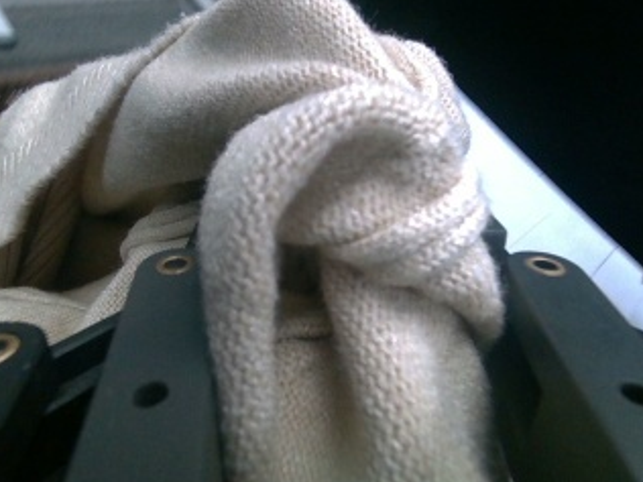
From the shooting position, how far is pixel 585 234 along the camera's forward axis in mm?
630

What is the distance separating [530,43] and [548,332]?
93.4 cm

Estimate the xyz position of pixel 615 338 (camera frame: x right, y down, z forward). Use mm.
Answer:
(41, 14, 63)

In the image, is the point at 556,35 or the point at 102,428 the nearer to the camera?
the point at 102,428

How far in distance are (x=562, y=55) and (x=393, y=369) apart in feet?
3.137

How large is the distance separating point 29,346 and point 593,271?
66.1cm

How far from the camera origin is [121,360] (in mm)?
59

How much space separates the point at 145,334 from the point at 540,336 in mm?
58

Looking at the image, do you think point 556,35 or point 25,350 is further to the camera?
point 556,35

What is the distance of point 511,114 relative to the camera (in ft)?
2.677

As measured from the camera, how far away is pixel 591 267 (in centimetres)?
59.3

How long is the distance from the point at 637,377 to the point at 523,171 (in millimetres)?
669

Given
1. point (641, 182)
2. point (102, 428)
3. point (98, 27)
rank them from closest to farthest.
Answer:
1. point (102, 428)
2. point (641, 182)
3. point (98, 27)

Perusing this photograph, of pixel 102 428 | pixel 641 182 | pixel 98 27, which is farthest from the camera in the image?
pixel 98 27

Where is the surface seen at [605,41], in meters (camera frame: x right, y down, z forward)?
(0.518, -0.365, 0.817)

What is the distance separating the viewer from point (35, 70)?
1.229 metres

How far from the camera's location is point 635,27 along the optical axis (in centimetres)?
80.8

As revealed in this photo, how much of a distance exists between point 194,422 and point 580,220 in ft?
2.338

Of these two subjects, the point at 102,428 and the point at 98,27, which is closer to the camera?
the point at 102,428

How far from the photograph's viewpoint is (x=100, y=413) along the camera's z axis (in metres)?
0.052

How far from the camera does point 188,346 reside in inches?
2.45

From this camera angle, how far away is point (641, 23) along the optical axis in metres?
0.807

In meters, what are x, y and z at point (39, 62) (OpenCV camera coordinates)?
(-0.822, -0.523, 1.251)
